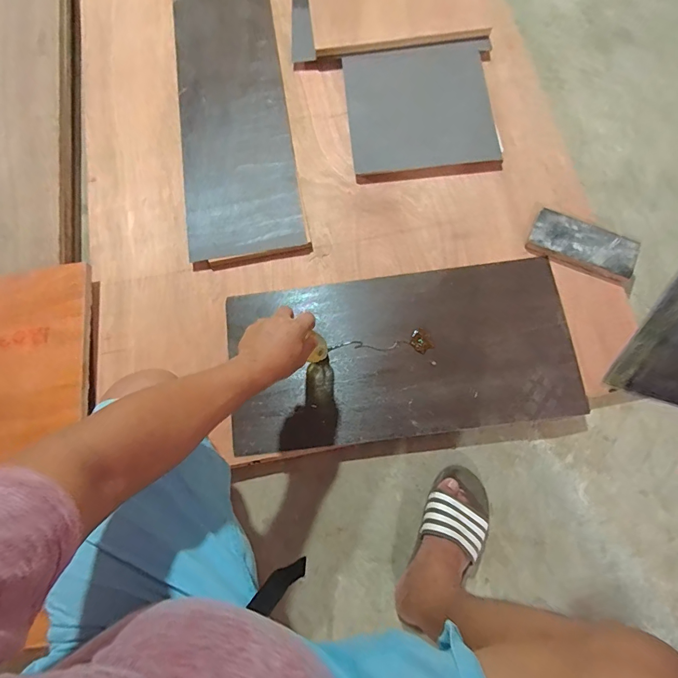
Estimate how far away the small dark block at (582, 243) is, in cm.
79.6
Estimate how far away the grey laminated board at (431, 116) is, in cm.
88.6
